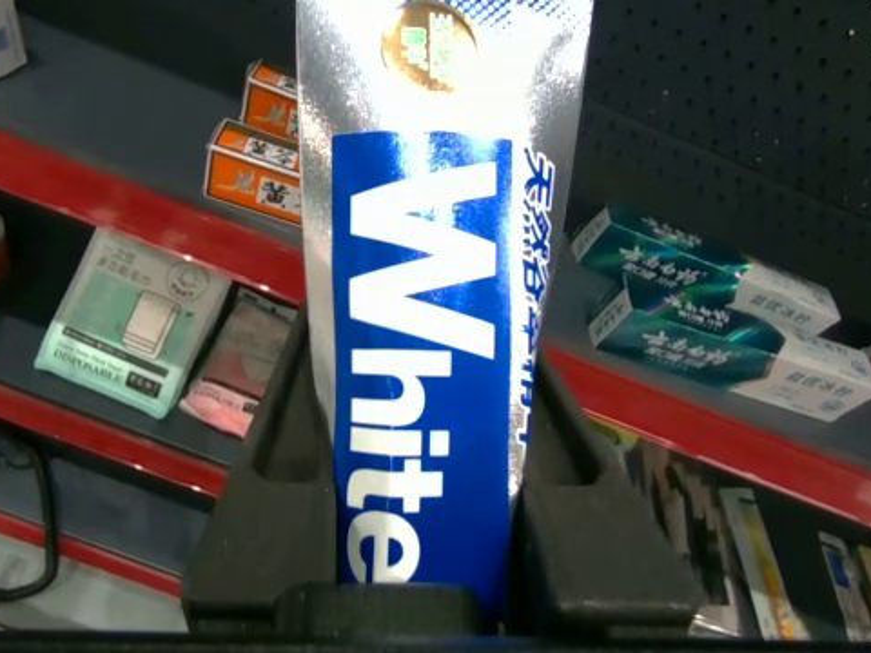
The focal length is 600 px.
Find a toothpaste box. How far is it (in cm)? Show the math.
Position in the image: (625, 243)
Edges: (582, 230), (838, 316)
Span in the image = sqrt((838 - 582)**2 + (316 - 230)**2) = 270 px
Real span ~ 22.1 cm
Depth = focal length * real span / span in the image = 600 * 22.1 / 270 = 49.1 cm
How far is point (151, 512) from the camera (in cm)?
107.4
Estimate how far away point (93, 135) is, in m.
0.424
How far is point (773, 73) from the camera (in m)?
0.550
